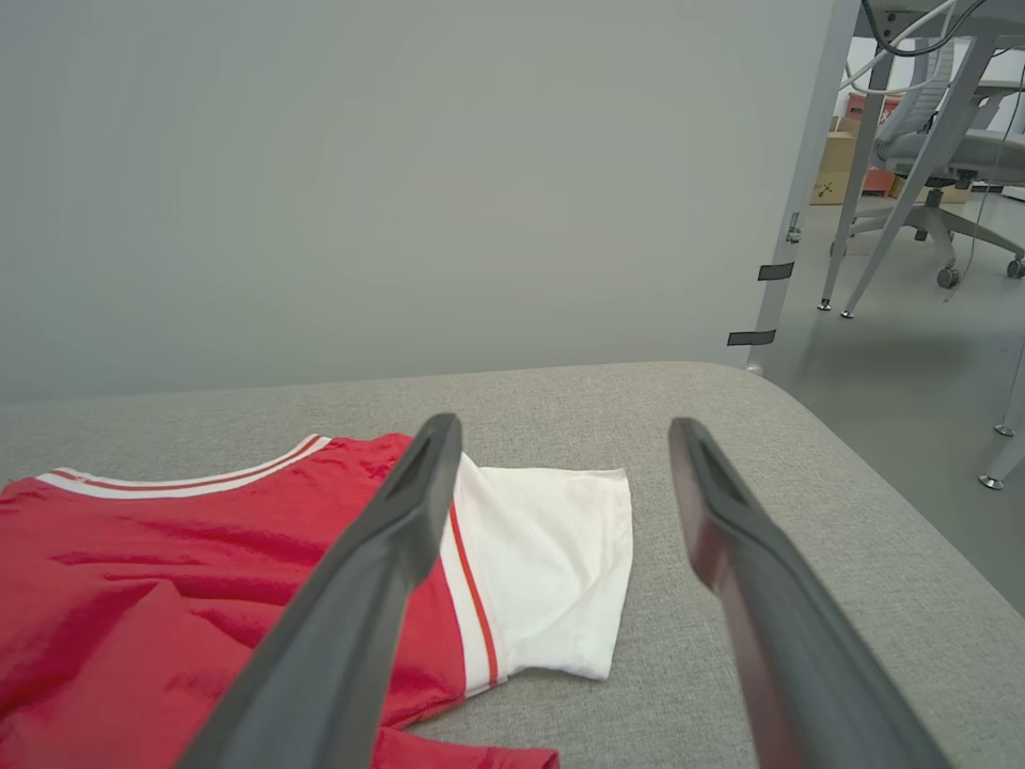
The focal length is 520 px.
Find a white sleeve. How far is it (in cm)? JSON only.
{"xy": [540, 521], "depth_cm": 29.5}
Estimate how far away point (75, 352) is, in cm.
61.8
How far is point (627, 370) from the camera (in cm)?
47.9
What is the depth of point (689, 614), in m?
0.253
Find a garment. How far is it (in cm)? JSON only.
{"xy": [80, 596], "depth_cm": 20.7}
